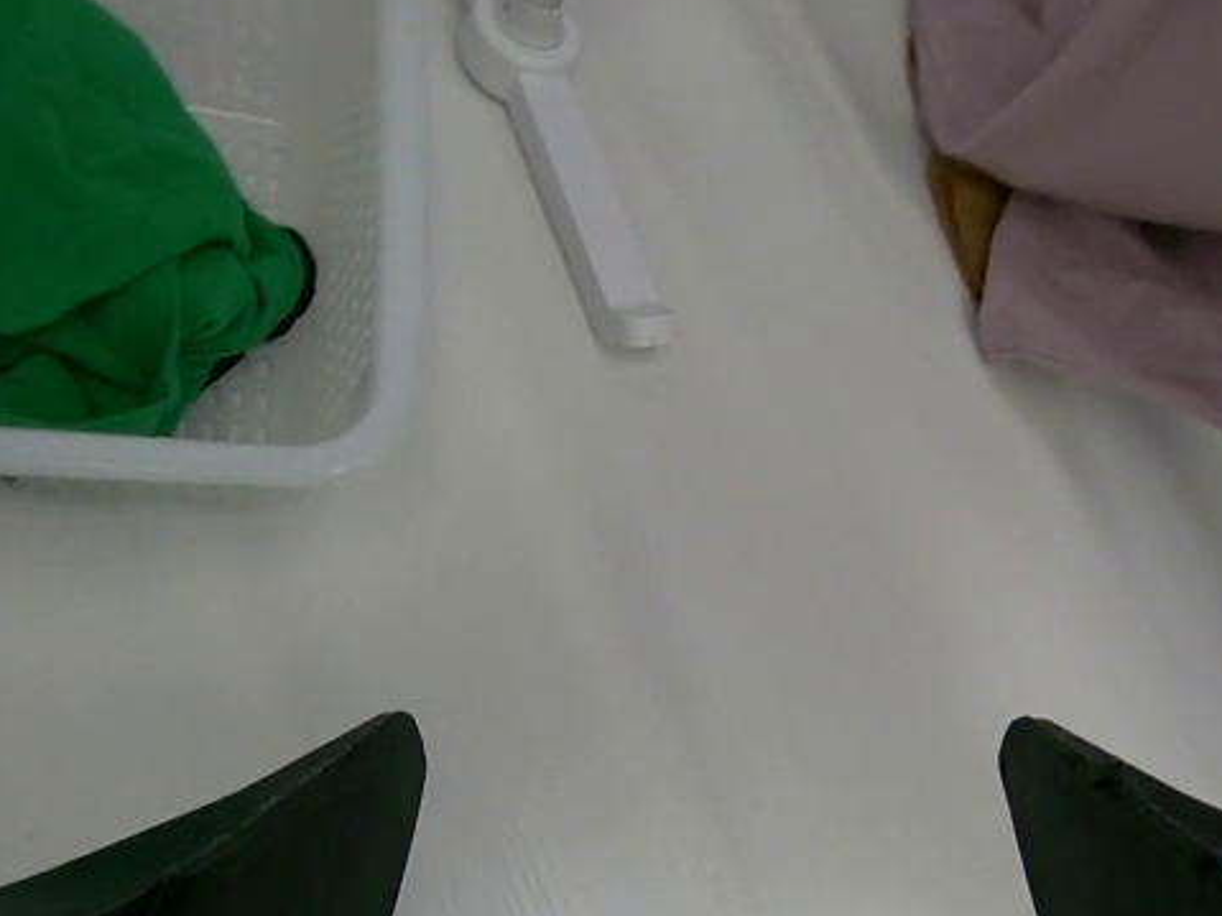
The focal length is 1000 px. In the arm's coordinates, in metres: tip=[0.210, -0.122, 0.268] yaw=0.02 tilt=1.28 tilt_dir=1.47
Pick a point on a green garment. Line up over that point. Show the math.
Green garment: pixel (95, 261)
Spot straight below the gripper: (463, 892)
Offset right in the image ≈ -0.144 m
Offset up in the image ≈ 0.169 m
Image right, in the arm's axes = (cos(yaw), sin(yaw)) = (cos(0.02), sin(0.02)) = (1.000, 0.020)
Image up, in the arm's axes = (-sin(yaw), cos(yaw)) = (-0.020, 1.000)
Move = offset right * image right + offset up * image up = -0.144 * (1.000, 0.020) + 0.169 * (-0.020, 1.000) = (-0.147, 0.166) m
New position = tip + move = (0.210, -0.122) + (-0.147, 0.166) = (0.063, 0.044) m
Distance to move = sqrt((-0.147)^2 + 0.166^2) = 0.222 m
Lined up to begin with (within 0.02 m)? 0.222 >= 0.02, so no
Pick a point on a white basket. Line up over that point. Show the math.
White basket: pixel (299, 70)
Spot straight below the gripper: (463, 892)
Offset right in the image ≈ -0.111 m
Offset up in the image ≈ 0.333 m
Image right, in the arm's axes = (cos(yaw), sin(yaw)) = (cos(0.02), sin(0.02)) = (1.000, 0.020)
Image up, in the arm's axes = (-sin(yaw), cos(yaw)) = (-0.020, 1.000)
Move = offset right * image right + offset up * image up = -0.111 * (1.000, 0.020) + 0.333 * (-0.020, 1.000) = (-0.118, 0.331) m
New position = tip + move = (0.210, -0.122) + (-0.118, 0.331) = (0.092, 0.209) m
Distance to move = sqrt((-0.118)^2 + 0.331^2) = 0.351 m
Lined up to begin with (within 0.02 m)? 0.351 >= 0.02, so no
